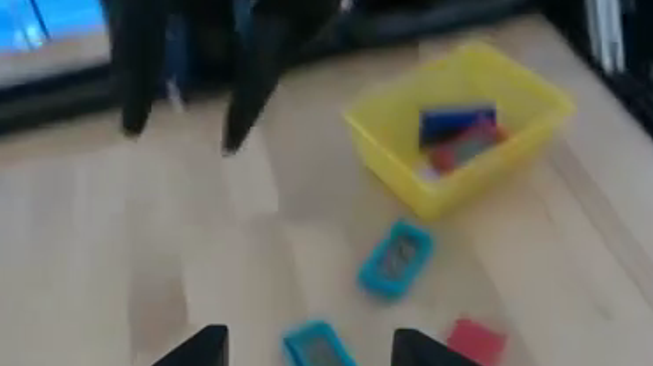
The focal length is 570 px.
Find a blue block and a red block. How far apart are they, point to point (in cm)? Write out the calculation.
Blue block: at (388, 287), depth ≈ 42.6 cm
Red block: at (474, 335), depth ≈ 39.1 cm
Difference in the image plane ≈ 6.0 cm
Depth difference = 42.6 - 39.1 = 3.5 cm
Total distance = √(difference in the image plane² + depth difference²) = √(6.0² + 3.5²) = 6.9 cm
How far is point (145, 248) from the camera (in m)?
0.496
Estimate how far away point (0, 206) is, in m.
0.551
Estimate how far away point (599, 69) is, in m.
0.553
